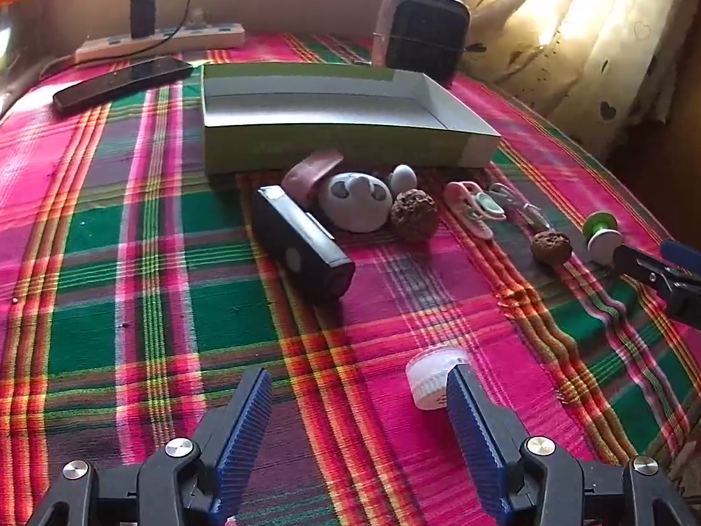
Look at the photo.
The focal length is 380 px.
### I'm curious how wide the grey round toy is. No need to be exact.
Roughly 0.04 m.

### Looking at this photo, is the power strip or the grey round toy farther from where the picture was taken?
The power strip.

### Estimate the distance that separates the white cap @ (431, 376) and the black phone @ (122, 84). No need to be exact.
Roughly 0.39 m.

